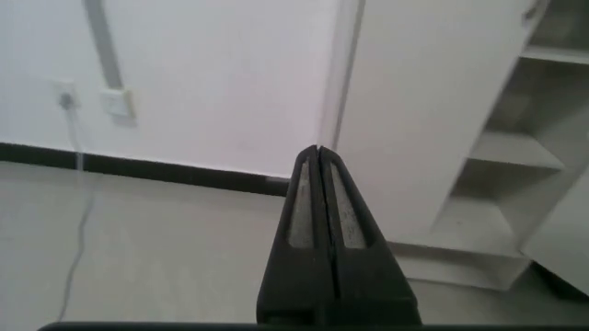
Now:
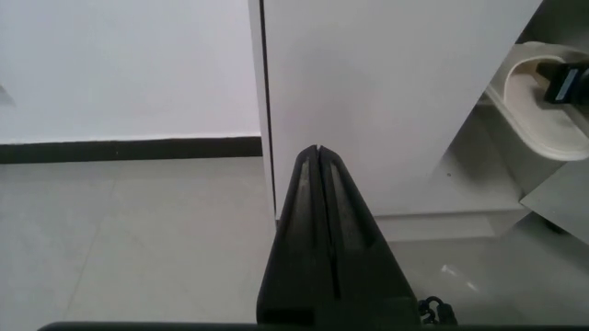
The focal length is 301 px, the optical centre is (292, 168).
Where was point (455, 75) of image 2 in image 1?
[459, 129]
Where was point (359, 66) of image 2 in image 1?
[402, 115]
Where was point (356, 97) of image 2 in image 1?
[397, 135]
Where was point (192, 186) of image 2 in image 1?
[247, 210]
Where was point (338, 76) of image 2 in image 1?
[388, 120]
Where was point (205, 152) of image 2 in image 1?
[261, 186]
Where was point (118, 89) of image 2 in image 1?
[214, 127]
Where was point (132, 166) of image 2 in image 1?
[201, 189]
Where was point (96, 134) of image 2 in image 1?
[183, 159]
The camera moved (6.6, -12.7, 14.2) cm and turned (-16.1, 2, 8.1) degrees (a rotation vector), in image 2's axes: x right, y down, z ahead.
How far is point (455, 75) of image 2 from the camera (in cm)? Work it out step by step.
In image 1: (459, 129)
Lens distortion: small
Without the rotation = (459, 129) rotated by (16.1, -2, -8.1) degrees = (446, 14)
Shift in y = 14 − 75 = -61 px
Pixels from centre = 14 − 168 = -154 px
Depth = (focal length × move down − pixels from centre × move ahead) / shift = (301 × (-12.7) − (-154) × 14.2) / (-61) = (-3822.7 − (-2186.8)) / (-61) = -1635.9 / (-61) = 26.8 cm
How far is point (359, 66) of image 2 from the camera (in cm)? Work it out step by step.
In image 1: (402, 115)
Lens distortion: small
Without the rotation = (402, 115) rotated by (16.1, -2, -8.1) degrees = (385, 6)
Shift in y = 6 − 66 = -60 px
Pixels from centre = 6 − 168 = -162 px
Depth = (focal length × move down − pixels from centre × move ahead) / shift = (301 × (-12.7) − (-162) × 14.2) / (-60) = (-3822.7 − (-2300.4)) / (-60) = -1522.3 / (-60) = 25.4 cm
